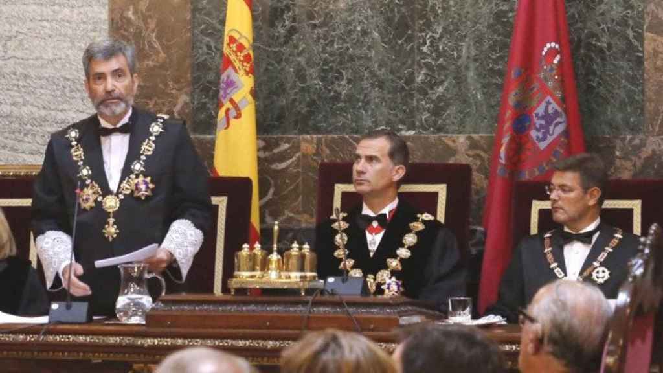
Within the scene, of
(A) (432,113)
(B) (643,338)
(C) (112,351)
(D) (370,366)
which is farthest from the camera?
(A) (432,113)

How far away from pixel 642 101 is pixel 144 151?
3661mm

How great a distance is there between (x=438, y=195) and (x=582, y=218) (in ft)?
2.92

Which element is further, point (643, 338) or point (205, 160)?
point (205, 160)

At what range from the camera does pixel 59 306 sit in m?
10.2

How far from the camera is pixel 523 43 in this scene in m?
14.2

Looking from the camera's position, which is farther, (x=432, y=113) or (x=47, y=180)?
(x=432, y=113)

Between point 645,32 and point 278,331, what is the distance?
5395mm

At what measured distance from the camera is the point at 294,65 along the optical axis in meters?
15.2

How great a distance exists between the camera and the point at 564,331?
684cm

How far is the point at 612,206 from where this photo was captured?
13195mm

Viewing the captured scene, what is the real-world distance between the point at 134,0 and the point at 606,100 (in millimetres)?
2640

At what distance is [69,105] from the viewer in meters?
15.7

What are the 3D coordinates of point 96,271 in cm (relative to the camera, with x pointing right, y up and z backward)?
(-95, -34, -1150)

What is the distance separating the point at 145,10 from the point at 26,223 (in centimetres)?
211

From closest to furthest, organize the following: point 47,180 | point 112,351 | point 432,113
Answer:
point 112,351 → point 47,180 → point 432,113

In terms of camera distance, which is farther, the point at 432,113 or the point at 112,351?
the point at 432,113

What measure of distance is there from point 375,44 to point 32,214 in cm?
366

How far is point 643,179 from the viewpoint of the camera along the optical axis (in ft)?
46.2

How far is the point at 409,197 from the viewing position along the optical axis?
1355 centimetres

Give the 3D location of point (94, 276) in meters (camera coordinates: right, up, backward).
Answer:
(-0.96, -0.36, -11.51)

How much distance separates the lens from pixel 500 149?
14250 millimetres

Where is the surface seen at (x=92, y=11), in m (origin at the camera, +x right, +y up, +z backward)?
(-1.31, 0.96, -15.61)
